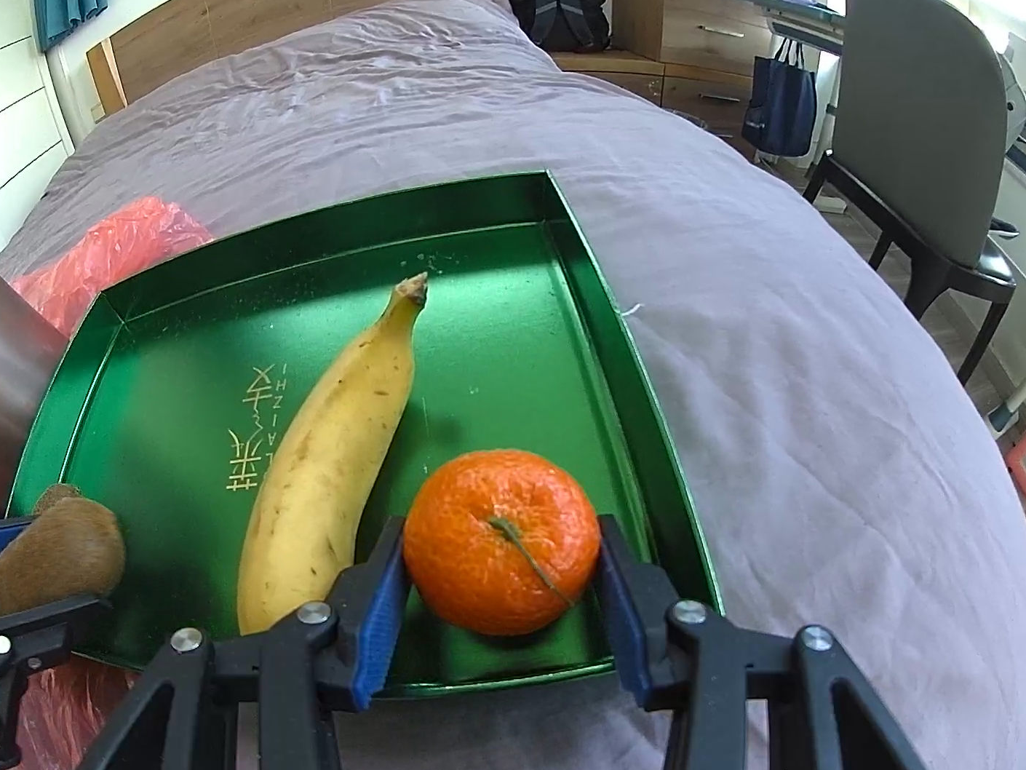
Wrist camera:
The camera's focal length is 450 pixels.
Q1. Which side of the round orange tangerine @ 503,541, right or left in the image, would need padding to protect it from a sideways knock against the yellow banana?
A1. left

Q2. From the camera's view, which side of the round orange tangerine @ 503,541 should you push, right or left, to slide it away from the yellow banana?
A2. left

